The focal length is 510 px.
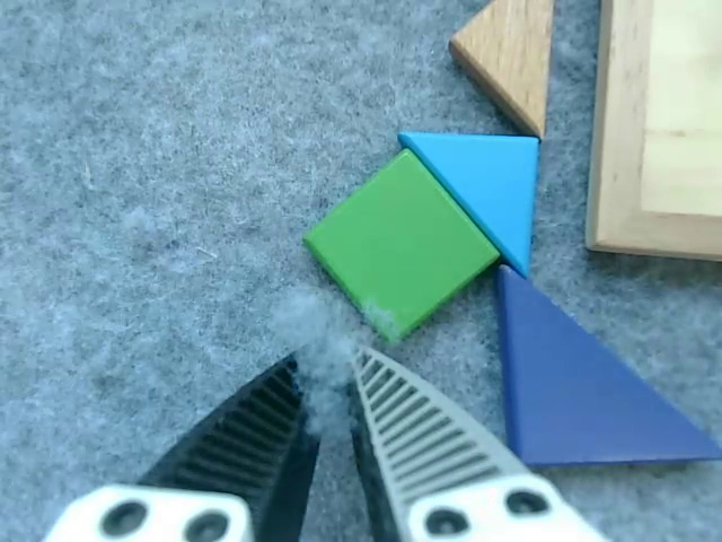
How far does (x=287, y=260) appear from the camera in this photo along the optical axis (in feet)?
0.435

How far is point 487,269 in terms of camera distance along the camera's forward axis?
0.128 metres

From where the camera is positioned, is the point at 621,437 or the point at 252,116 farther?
the point at 252,116

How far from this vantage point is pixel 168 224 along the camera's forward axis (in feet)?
0.445

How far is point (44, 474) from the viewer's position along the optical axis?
0.443 feet

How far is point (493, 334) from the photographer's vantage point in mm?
127

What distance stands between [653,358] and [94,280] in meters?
0.144

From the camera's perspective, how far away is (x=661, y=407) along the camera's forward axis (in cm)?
11.3

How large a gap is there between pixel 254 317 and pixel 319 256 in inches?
1.01

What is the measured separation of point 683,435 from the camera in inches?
4.42

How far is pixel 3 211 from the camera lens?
0.141 m

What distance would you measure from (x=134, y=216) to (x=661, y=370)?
0.456ft

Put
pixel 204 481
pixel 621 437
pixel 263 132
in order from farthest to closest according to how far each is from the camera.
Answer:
pixel 263 132
pixel 621 437
pixel 204 481

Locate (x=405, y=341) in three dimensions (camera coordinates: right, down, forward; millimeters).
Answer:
(11, 18, 129)

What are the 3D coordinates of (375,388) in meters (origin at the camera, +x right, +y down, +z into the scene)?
(0.003, 0.025, 0.110)

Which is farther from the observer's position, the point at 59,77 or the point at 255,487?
the point at 59,77

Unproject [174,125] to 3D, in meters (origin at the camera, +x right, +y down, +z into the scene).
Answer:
(-0.050, -0.039, 0.137)

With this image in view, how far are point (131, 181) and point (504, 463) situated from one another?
115 mm

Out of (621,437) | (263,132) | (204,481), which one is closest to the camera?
(204,481)

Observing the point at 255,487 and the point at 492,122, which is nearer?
the point at 255,487

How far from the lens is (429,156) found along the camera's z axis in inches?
4.82

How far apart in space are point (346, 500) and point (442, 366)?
41 millimetres

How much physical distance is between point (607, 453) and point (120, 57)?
6.22 inches
